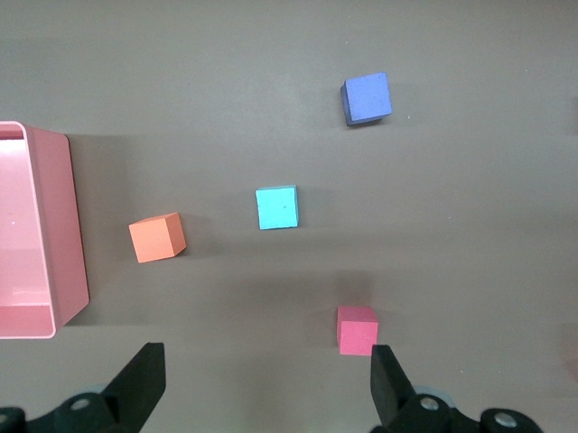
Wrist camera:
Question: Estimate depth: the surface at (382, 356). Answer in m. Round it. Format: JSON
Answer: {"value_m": 0.14}

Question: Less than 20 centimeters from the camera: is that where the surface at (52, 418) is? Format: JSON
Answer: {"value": true}

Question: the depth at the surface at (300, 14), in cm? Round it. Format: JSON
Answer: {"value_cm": 53}

